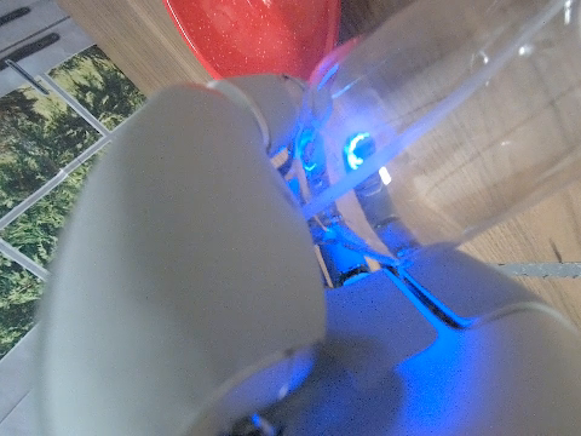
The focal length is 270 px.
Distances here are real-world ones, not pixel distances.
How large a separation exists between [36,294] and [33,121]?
230mm

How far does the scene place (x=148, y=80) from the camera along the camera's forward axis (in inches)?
17.77

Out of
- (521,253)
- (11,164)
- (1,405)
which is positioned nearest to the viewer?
(521,253)

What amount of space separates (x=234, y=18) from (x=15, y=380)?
0.478 meters

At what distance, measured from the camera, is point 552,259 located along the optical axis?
22.6 centimetres

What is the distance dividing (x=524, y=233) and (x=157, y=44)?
1.524 feet

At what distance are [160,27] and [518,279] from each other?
0.484 m

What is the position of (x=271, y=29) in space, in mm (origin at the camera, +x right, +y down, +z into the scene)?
(-15, -147, 235)

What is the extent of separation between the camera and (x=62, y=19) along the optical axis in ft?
1.499

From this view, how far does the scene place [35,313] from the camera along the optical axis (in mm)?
382

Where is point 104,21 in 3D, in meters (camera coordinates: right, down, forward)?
(-0.266, -0.259, 0.410)

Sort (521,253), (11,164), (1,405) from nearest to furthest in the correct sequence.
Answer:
(521,253) < (1,405) < (11,164)

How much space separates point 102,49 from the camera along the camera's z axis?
0.471 metres

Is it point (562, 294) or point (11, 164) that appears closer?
point (562, 294)

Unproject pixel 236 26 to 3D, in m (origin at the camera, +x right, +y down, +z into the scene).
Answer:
(-0.045, -0.151, 0.238)

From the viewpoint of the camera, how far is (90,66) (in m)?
0.465

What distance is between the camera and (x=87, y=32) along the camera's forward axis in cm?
46.1

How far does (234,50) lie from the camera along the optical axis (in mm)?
244

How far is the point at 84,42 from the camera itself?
46.6cm

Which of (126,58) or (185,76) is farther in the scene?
(126,58)

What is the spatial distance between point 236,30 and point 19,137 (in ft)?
1.255

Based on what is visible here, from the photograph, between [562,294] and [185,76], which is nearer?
[562,294]

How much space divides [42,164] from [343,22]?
0.457 meters
